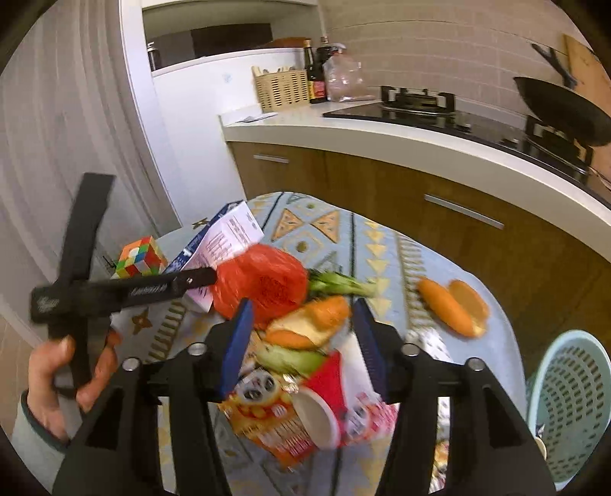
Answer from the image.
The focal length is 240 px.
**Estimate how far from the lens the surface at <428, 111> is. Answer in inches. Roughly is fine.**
Its depth is about 17 in.

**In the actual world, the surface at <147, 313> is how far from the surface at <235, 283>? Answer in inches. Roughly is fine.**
I get 6 in.

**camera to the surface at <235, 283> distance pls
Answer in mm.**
205 mm from the camera.

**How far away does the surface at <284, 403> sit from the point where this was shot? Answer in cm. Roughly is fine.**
The surface at <284, 403> sits about 16 cm away.

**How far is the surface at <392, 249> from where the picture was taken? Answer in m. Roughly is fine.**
Approximately 0.28 m.

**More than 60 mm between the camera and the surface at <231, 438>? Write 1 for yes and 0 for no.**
1

